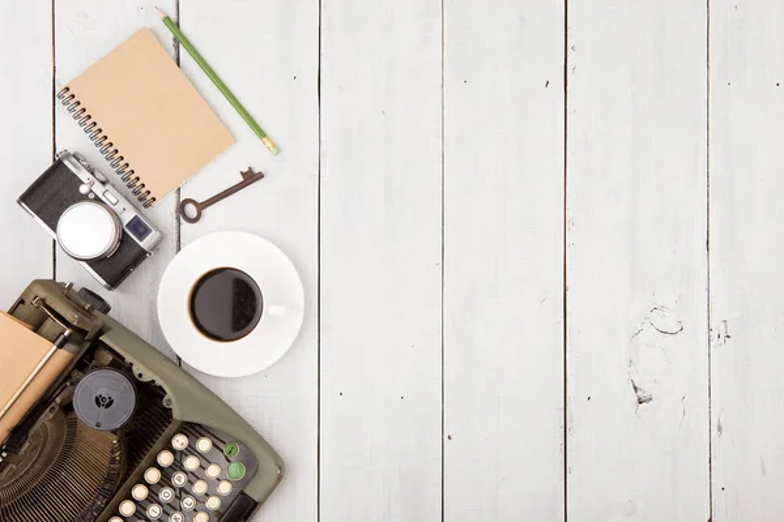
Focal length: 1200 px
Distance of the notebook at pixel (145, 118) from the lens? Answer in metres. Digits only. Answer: 1.197
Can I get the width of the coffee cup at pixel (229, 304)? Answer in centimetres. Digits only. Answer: 7.2
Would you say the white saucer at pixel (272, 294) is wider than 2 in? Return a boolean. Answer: true
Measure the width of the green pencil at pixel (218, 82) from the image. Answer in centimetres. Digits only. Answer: 0.7
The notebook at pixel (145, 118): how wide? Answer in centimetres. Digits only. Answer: 11.3
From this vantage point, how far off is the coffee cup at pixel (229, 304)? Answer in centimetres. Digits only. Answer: 116.8
